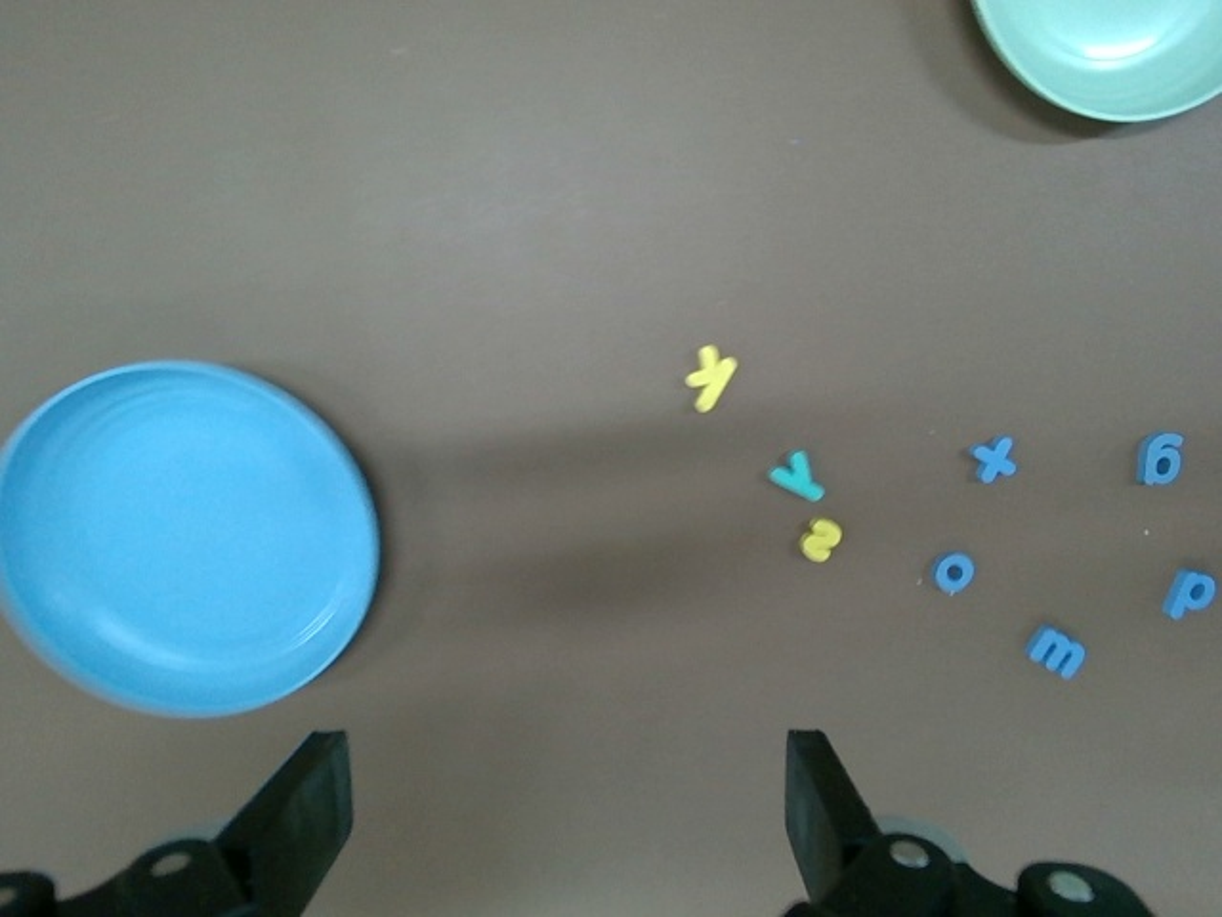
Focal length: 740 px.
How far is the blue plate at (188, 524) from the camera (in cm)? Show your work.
True size ≈ 19.8 cm
Edge pixels: (189, 363), (189, 715)
Size in the image = 715 - 363 = 352 px
Depth = focal length × true size / size in the image = 740 × 19.8 / 352 = 41.6 cm
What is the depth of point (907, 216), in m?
0.422
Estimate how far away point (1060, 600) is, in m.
0.484
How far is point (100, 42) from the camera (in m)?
0.364
